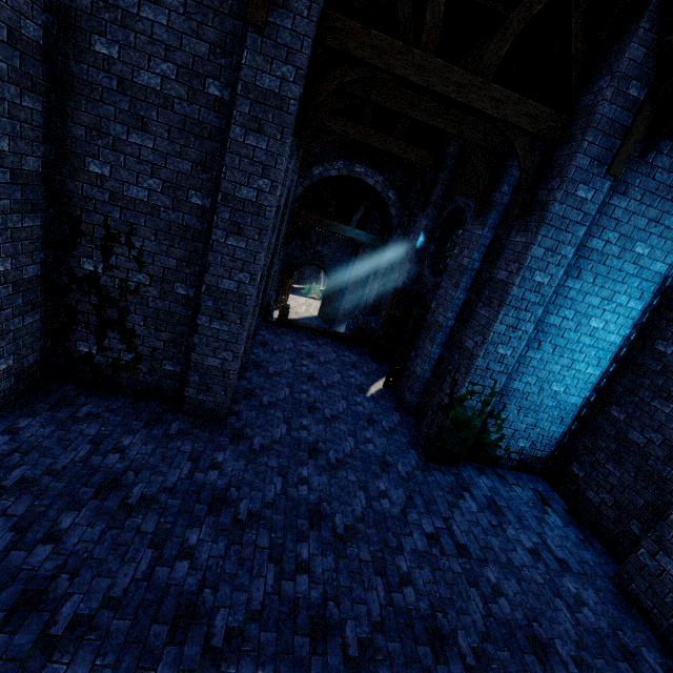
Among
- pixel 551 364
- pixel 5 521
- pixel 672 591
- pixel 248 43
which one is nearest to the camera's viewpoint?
pixel 5 521

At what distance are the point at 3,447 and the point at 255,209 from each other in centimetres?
497

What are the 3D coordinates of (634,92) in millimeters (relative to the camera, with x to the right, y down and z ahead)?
(4544, -3726, 5129)

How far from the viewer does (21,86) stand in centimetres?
424

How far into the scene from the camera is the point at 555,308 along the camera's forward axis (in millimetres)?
6680

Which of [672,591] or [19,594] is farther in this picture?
[672,591]

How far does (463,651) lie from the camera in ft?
13.5

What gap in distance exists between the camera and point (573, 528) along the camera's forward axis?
22.7 ft

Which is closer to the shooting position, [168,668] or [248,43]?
[168,668]

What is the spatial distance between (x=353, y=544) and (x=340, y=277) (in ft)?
63.5

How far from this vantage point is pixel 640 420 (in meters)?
6.55

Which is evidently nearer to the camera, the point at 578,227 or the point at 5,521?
the point at 5,521

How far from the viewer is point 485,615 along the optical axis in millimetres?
4633

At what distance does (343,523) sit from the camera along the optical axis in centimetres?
532

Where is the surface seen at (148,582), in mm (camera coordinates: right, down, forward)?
(-2120, 2773, 3801)

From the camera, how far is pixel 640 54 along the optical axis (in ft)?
16.3

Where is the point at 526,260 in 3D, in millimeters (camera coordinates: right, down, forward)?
(3362, -1351, 5961)

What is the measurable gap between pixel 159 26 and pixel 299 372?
7332 millimetres

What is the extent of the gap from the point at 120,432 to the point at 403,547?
4.97m

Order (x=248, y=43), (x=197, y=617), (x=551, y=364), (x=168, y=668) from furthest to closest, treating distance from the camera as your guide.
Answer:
(x=551, y=364), (x=248, y=43), (x=197, y=617), (x=168, y=668)

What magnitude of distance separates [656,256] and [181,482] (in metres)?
9.39

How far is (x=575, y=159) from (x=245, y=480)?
7460 mm

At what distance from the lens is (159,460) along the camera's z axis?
211 inches
